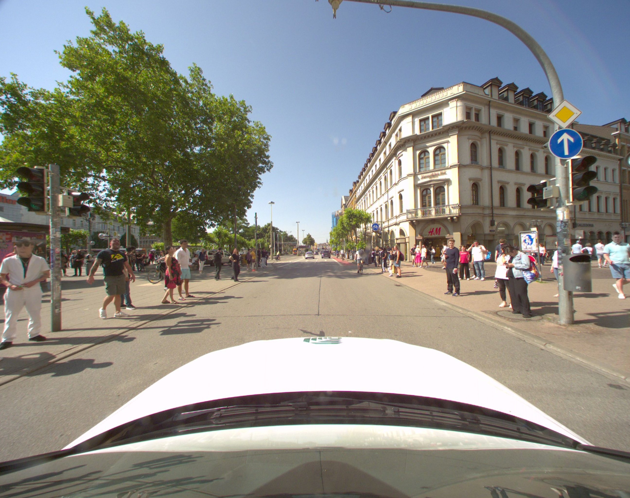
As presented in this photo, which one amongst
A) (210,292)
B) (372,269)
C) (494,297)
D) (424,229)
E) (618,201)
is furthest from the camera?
(618,201)

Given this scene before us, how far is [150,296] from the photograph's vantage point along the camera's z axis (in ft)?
27.3

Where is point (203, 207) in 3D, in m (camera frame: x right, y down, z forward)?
(-10.52, -3.57, 21.41)

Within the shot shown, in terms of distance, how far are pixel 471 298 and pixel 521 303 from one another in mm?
1203

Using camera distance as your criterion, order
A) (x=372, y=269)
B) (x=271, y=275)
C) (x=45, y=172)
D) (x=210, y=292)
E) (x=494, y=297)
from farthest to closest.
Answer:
(x=372, y=269) > (x=271, y=275) > (x=210, y=292) > (x=494, y=297) > (x=45, y=172)

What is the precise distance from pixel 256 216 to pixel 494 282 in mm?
16239

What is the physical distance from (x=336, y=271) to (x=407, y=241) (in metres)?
12.1

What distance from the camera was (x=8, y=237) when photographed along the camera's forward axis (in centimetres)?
1049

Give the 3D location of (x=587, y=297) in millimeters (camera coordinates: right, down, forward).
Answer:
(7489, 1378, 6594)

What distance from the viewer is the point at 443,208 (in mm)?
22076

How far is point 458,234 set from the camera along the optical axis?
2220 cm

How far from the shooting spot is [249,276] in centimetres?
1428

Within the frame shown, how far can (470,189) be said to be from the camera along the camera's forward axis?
2239cm

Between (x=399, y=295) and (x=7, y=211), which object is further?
(x=7, y=211)

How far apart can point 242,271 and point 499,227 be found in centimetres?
2497

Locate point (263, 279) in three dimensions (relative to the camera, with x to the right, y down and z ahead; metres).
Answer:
(-3.00, 1.69, 12.63)

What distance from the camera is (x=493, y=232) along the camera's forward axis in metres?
23.0

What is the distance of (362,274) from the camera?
15.0 m

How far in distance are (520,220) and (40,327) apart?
33486 mm

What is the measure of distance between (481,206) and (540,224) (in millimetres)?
4752

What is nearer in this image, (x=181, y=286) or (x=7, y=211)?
(x=181, y=286)

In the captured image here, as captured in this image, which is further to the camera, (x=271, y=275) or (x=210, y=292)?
(x=271, y=275)

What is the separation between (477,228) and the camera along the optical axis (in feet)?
76.6
